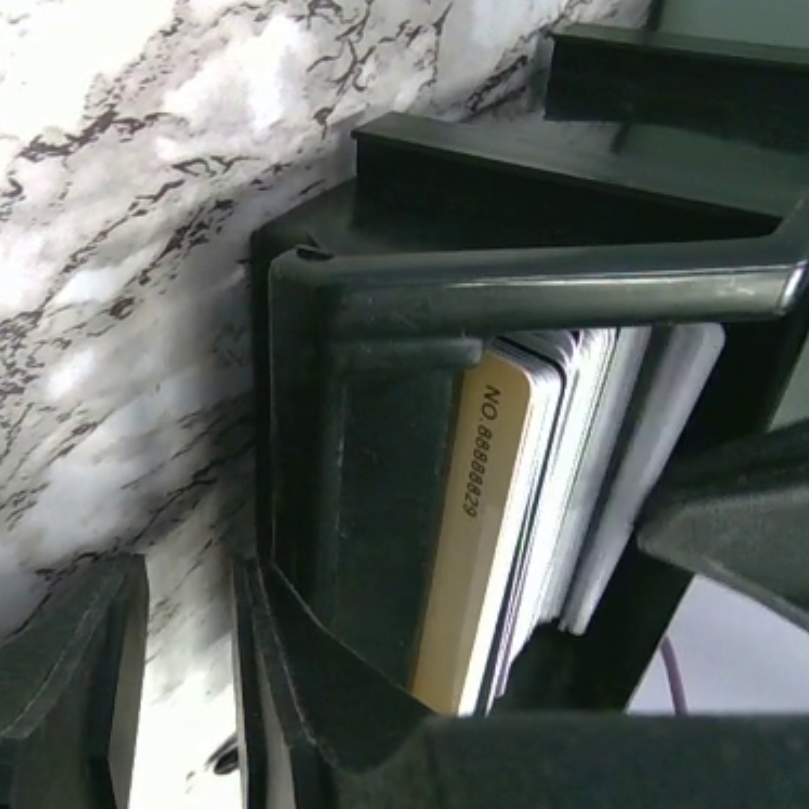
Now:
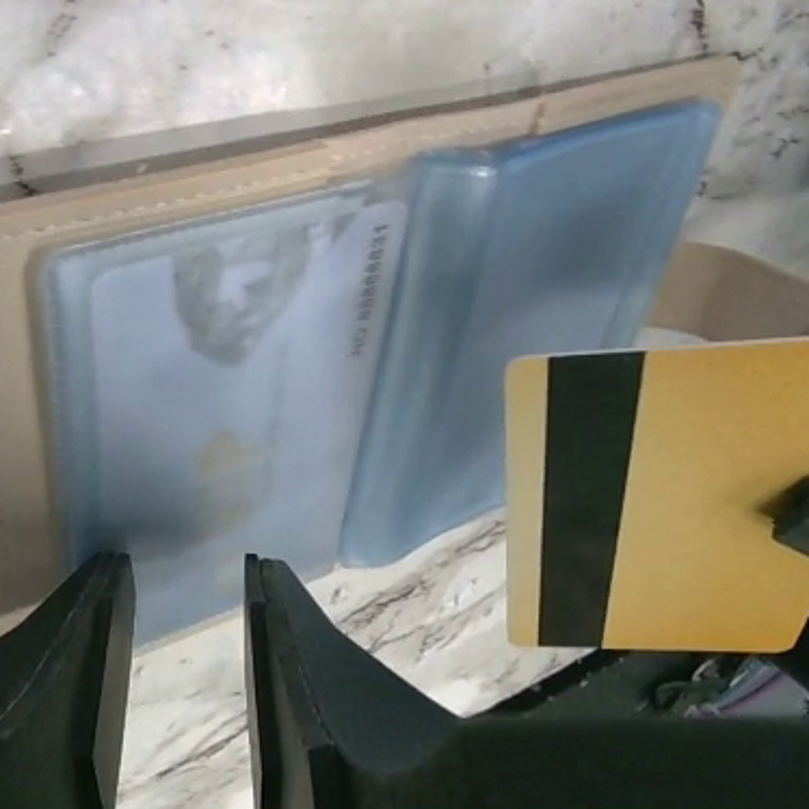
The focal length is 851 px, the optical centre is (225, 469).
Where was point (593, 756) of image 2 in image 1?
on the gripper
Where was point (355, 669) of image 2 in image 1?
on the gripper
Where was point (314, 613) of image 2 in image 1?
on the gripper
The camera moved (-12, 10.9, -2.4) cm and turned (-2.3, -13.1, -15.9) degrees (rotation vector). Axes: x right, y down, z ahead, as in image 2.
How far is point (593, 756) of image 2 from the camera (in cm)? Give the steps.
Same point in image 1: it moves with the camera, so can't triangulate
Estimated depth ≈ 3.3 cm
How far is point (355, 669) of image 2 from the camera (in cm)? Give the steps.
Same point in image 1: it moves with the camera, so can't triangulate
Estimated depth ≈ 9.3 cm
